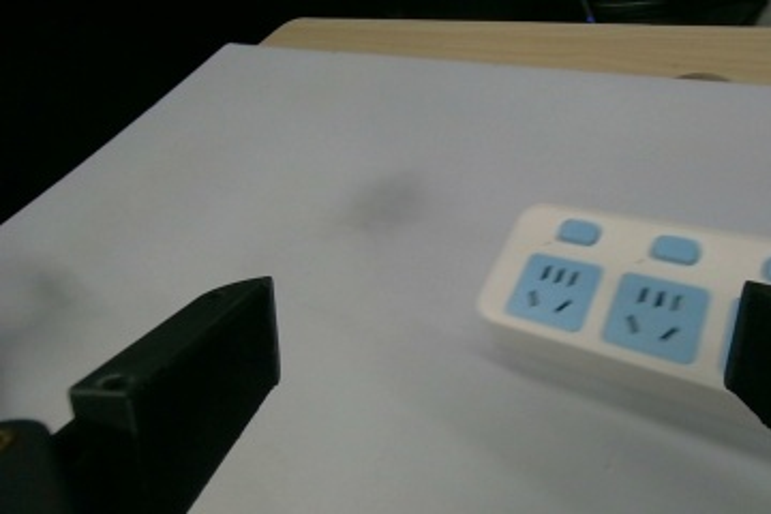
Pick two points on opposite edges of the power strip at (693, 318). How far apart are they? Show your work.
Actual span ≈ 7.3 cm
Edges: (680, 402), (707, 230)
Apparent span = sqrt((707 - 680)^2 + (402 - 230)^2) = 174 px
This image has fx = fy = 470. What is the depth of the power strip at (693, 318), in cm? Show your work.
Distance from the camera = focal length * actual span / apparent span = 470 * 7.3 / 174 = 19.7 cm
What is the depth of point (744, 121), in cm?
26.5
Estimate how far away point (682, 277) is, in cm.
18.8
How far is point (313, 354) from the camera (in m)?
0.256
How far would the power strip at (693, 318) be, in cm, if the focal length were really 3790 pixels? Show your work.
Distance from the camera = focal length * actual span / apparent span = 3790 * 7.3 / 174 = 159.0 cm
